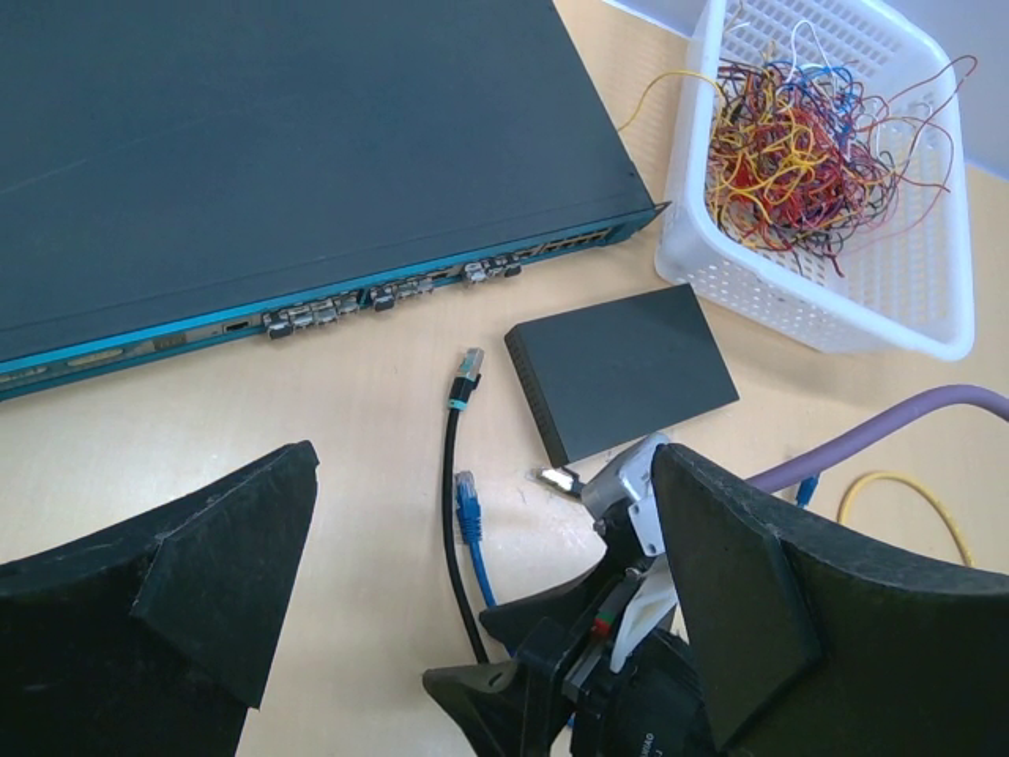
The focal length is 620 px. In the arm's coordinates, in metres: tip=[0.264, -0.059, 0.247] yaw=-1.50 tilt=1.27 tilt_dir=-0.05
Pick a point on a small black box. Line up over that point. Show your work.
Small black box: pixel (610, 371)
Spot straight below the gripper: (353, 551)
Offset right in the picture ~ 0.160 m
Offset up in the picture ~ 0.124 m
Picture right, in the arm's axes = (cos(yaw), sin(yaw)) = (cos(-1.50), sin(-1.50)) = (0.071, -0.997)
Picture up, in the arm's axes = (-sin(yaw), cos(yaw)) = (0.997, 0.071)
Move = offset right * picture right + offset up * picture up = 0.160 * (0.071, -0.997) + 0.124 * (0.997, 0.071) = (0.135, -0.151) m
New position = tip + move = (0.264, -0.059) + (0.135, -0.151) = (0.399, -0.210) m
Length of the move = sqrt(0.135**2 + (-0.151)**2) = 0.203 m
Lined up to begin with (within 0.02 m)? 0.203 >= 0.02, so no
